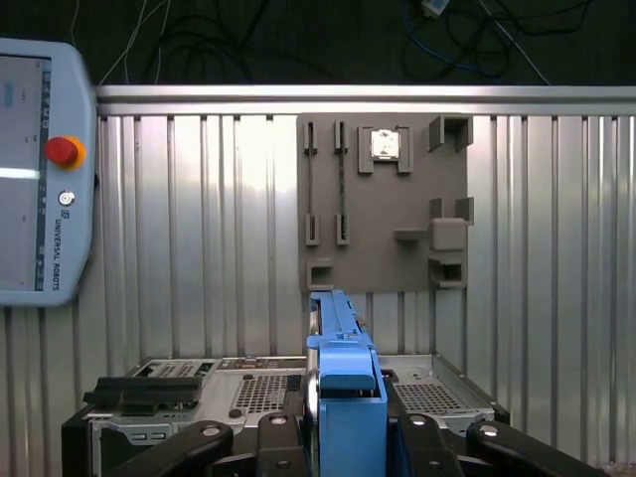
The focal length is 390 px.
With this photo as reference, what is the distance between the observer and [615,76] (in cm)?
134.4

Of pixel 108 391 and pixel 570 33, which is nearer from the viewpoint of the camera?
pixel 108 391

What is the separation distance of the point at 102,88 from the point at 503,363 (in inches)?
23.59

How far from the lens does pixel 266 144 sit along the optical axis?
479 mm

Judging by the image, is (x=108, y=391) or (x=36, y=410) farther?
(x=36, y=410)

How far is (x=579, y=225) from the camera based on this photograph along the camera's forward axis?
49.6 centimetres

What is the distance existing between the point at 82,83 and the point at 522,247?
0.56 meters

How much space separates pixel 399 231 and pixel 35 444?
513mm

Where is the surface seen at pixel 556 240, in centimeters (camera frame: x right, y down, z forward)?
(30.4, -0.3, 49.5)

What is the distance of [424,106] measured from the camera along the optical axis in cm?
48.3

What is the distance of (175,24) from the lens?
50.77 inches

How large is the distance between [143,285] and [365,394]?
42.4 cm

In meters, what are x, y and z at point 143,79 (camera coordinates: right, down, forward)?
(-0.578, -0.544, 1.293)

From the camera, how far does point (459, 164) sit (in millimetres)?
482

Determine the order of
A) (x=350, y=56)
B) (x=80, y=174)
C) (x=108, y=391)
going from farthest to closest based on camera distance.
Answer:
(x=350, y=56) > (x=80, y=174) > (x=108, y=391)

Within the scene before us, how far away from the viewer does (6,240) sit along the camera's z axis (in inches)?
17.27

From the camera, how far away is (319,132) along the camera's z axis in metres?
0.47
